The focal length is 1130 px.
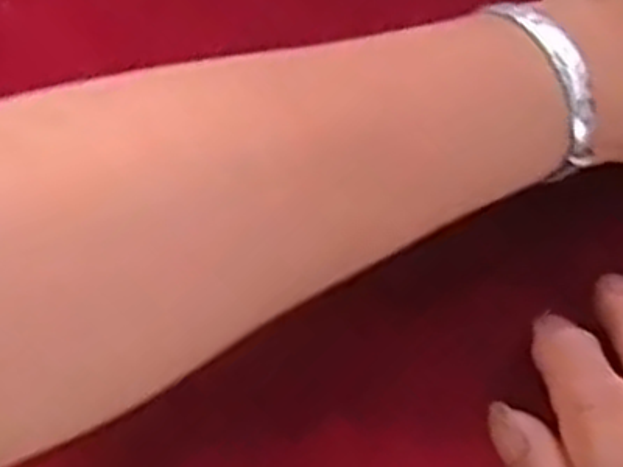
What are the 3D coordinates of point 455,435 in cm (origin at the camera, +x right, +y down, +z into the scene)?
(4.1, 5.7, 31.5)

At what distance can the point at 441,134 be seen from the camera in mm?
290

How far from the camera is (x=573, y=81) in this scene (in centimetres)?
30.9

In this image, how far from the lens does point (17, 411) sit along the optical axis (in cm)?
25.5

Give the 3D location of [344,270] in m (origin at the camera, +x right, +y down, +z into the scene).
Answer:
(0.009, 0.010, 0.299)

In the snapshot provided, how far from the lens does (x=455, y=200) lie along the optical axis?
30.6 cm

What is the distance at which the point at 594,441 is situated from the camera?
0.937ft

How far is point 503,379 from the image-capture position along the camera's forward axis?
321 mm

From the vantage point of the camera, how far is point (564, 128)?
31.1cm

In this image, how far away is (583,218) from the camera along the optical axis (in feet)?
1.124

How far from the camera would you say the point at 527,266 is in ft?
1.109
